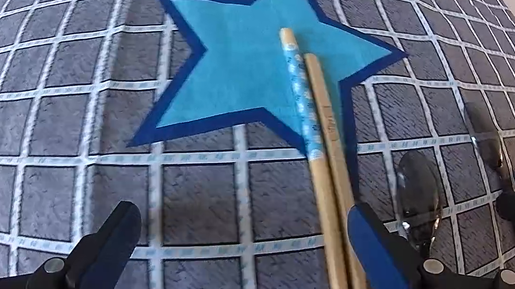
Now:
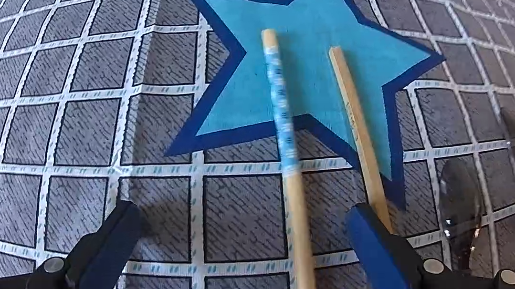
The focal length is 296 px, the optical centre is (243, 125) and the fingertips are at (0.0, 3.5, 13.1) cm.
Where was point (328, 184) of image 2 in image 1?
[280, 174]
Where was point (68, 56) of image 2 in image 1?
[43, 54]
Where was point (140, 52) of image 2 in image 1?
[109, 50]
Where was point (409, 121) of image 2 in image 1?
[365, 114]
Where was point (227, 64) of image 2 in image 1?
[189, 61]
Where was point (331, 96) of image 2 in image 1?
[287, 91]
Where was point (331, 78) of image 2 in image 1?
[288, 74]
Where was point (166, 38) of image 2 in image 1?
[133, 38]
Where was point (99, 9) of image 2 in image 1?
[73, 10]
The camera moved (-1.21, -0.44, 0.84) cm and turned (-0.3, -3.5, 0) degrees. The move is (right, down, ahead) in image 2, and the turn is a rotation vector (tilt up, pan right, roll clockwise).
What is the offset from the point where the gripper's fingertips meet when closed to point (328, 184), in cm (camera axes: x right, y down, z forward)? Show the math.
In image 1: (280, 174)
Lens distortion: too large to triangulate
Depth ≈ 12.5 cm
Right of the camera ≈ 3.7 cm
Down from the camera ≈ 2.6 cm
From the fingertips = (right, down, depth) - fingertips = (3.7, 2.6, 12.5) - (0.0, 3.5, 13.1) = (3.7, -0.9, -0.6) cm
Between the fingers? maybe
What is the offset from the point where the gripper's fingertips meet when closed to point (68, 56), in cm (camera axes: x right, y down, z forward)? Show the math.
In image 1: (43, 54)
Lens distortion: too large to triangulate
Depth ≈ 15.4 cm
Right of the camera ≈ -10.7 cm
Down from the camera ≈ -4.3 cm
From the fingertips = (right, down, depth) - fingertips = (-10.7, -4.3, 15.4) - (0.0, 3.5, 13.1) = (-10.7, -7.8, 2.3) cm
Between the fingers? no
